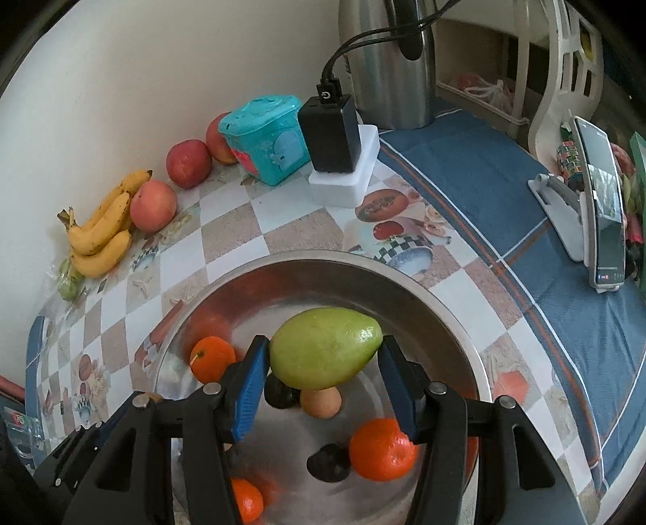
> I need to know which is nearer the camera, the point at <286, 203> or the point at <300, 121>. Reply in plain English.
Depth-wise, of the point at <286, 203> and the point at <300, 121>, the nearer is the point at <300, 121>.
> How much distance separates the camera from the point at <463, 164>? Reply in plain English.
From the look of it, the point at <463, 164> is 22.9 cm from the camera.
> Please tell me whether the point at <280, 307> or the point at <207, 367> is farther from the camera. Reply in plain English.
Between the point at <280, 307> and the point at <207, 367>, the one lying at greater depth is the point at <280, 307>.
